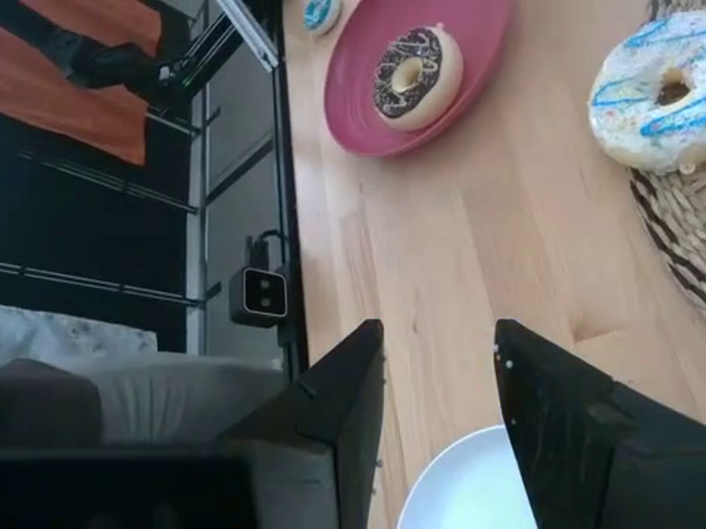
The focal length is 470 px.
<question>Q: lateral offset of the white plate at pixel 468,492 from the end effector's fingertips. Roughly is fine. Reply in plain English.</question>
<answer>It's 3 centimeters right.</answer>
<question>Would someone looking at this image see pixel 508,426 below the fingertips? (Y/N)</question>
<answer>Y.</answer>
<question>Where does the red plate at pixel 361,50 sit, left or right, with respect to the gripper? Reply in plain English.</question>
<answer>For the red plate at pixel 361,50, it's left.</answer>
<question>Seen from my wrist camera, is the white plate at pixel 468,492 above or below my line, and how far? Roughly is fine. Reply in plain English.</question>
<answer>A correction of 18 centimeters down.</answer>
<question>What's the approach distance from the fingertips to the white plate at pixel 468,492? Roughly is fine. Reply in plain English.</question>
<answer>Roughly 12 centimeters.</answer>
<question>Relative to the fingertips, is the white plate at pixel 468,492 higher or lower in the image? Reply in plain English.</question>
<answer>In the image, the white plate at pixel 468,492 appears lower than the fingertips.</answer>
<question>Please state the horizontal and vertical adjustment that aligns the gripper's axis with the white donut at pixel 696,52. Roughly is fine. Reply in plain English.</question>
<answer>The offset is 14 centimeters right and 7 centimeters up.</answer>
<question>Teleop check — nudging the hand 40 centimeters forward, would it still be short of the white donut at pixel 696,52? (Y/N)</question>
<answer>N</answer>
